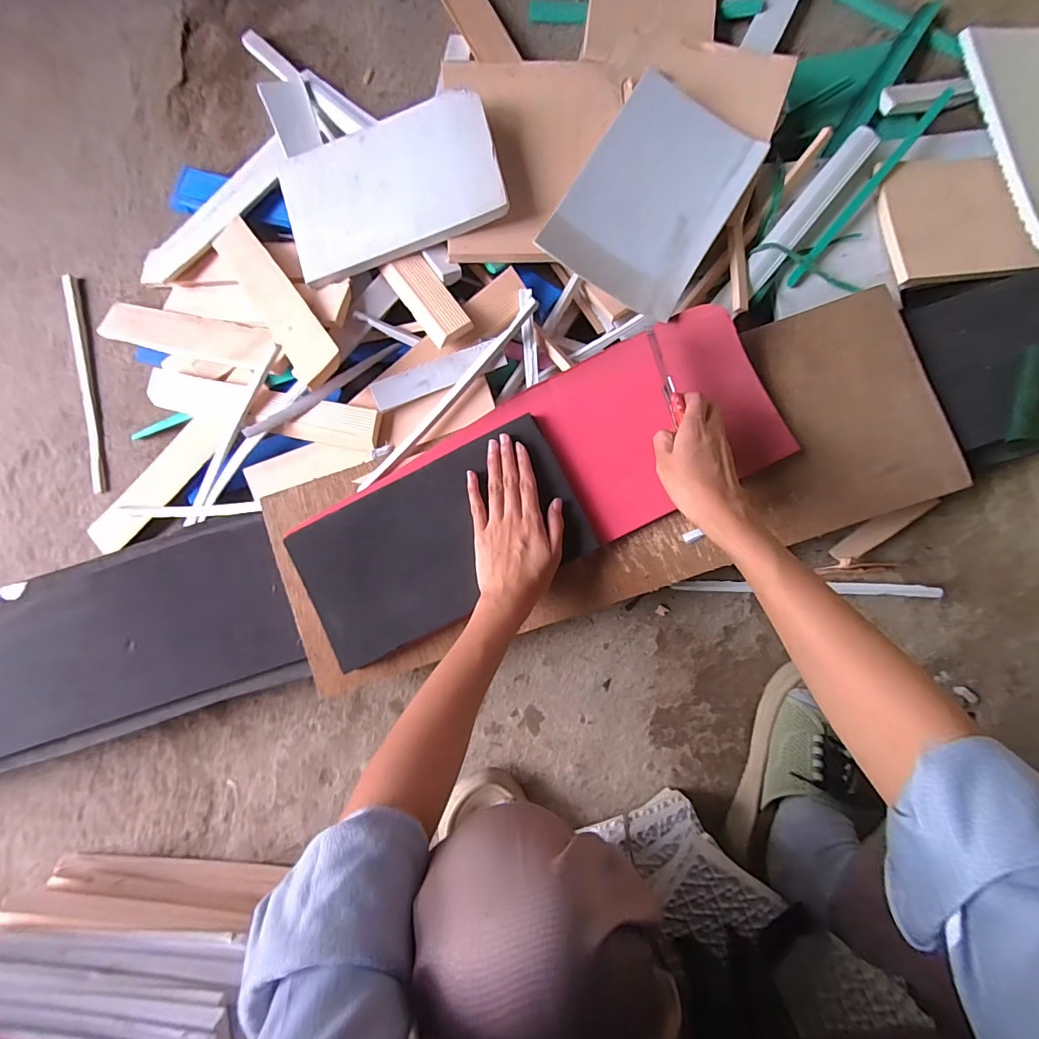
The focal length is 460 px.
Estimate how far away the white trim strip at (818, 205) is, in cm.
50.6
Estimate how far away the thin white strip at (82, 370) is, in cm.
58.3
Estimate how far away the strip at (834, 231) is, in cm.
50.7
